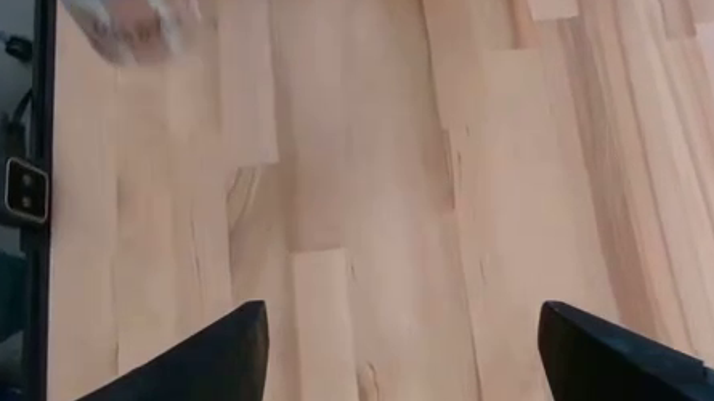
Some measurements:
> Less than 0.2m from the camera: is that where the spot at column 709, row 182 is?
no
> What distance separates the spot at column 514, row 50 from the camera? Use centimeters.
About 46.2cm from the camera.
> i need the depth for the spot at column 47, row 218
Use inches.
Approximately 17.0in.
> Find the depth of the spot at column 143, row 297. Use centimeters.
Its depth is about 41.4cm.
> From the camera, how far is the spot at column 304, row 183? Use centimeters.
It's about 43.5cm away.
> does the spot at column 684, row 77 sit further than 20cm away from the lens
yes
